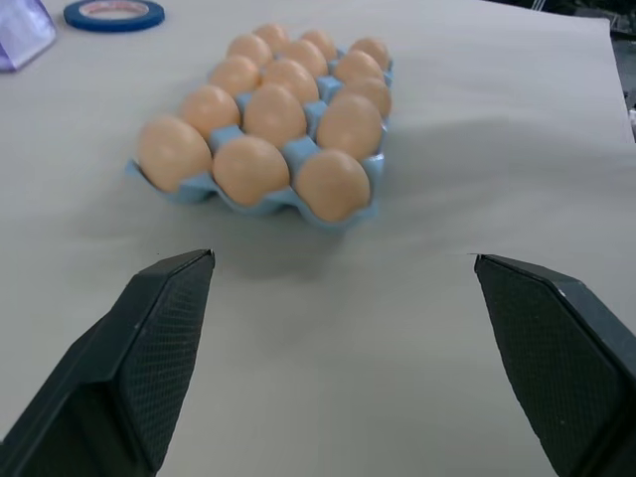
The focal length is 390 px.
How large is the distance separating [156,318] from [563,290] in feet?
0.240

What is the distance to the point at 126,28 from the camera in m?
0.465

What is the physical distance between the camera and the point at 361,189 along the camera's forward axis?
0.214 m

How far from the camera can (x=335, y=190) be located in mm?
209

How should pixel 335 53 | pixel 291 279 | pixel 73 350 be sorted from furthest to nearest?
1. pixel 335 53
2. pixel 291 279
3. pixel 73 350

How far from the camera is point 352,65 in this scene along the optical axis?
0.314 meters

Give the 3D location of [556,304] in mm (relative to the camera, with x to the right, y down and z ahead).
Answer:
(43, 12, 70)

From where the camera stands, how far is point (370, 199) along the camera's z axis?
0.224 m

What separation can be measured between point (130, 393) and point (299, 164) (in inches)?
6.96

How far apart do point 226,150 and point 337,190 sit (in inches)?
2.45

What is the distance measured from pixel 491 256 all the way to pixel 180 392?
7.8cm

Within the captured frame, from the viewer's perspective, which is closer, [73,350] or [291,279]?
[73,350]

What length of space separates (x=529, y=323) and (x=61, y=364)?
84 millimetres

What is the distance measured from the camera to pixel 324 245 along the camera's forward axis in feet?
0.720

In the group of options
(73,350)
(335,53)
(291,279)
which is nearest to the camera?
(73,350)

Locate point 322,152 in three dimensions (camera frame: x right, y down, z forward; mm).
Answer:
(3, -48, 215)

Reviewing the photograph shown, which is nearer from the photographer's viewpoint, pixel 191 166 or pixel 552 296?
pixel 552 296

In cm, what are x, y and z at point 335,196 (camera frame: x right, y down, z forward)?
(1.0, -2.3, 21.0)

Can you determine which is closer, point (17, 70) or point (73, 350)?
point (73, 350)

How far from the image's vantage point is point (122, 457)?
0.062m

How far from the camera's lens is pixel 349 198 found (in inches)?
8.32

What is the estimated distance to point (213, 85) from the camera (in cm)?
24.8

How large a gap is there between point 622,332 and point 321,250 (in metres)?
0.161
